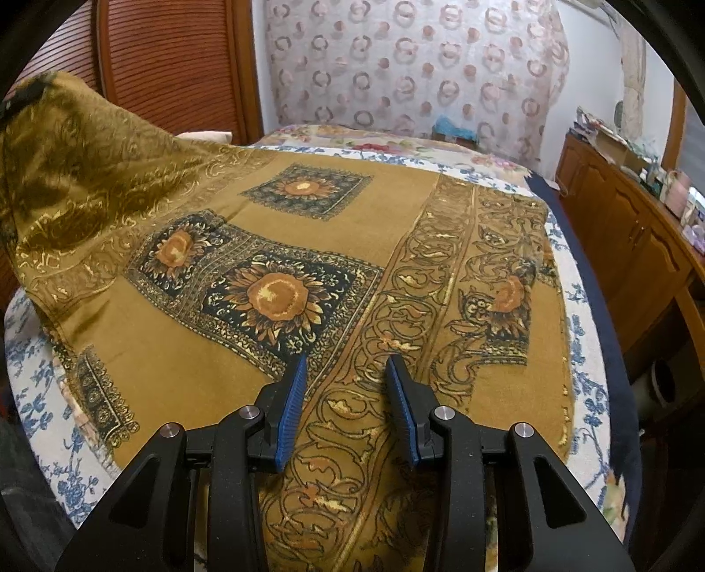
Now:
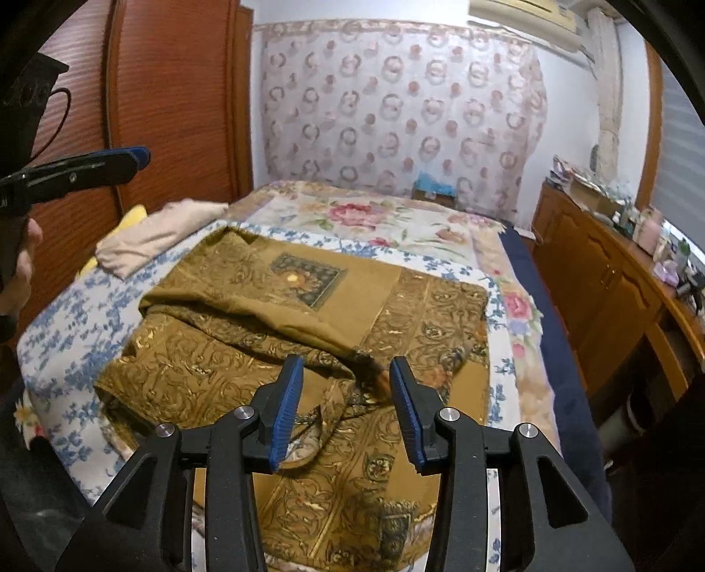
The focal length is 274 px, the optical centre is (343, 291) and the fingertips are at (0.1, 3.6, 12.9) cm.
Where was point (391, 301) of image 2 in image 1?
[432, 204]
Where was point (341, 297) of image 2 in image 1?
[366, 201]
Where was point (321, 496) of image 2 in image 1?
[344, 487]
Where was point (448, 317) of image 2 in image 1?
[507, 225]
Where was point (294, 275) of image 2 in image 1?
[305, 183]
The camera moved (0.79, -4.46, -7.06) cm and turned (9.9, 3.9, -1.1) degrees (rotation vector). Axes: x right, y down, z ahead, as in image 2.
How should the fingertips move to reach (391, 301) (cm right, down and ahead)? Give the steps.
In image 1: (432, 204)
Lens distortion: too large to triangulate
Estimated depth ≈ 30.3 cm
Right of the camera = (x - centre x) × depth / focal length = (391 - 343) × 30.3 / 274 = 5.3 cm
Down from the camera = (y - centre y) × depth / focal length = (301 - 291) × 30.3 / 274 = 1.1 cm
Offset = (right, down, depth) - fingertips = (5.3, 1.1, 30.3) - (0.1, 3.6, 12.9) = (5.2, -2.5, 17.4) cm
Between the fingers? no
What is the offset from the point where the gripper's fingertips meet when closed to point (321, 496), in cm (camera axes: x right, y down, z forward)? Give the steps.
In image 1: (344, 487)
Lens distortion: too large to triangulate
Estimated depth ≈ 14.0 cm
Right of the camera ≈ -1.4 cm
Down from the camera ≈ 13.3 cm
Offset = (right, down, depth) - fingertips = (-1.4, 13.3, 14.0) - (0.1, 3.6, 12.9) = (-1.5, 9.7, 1.1) cm
Between the fingers? no
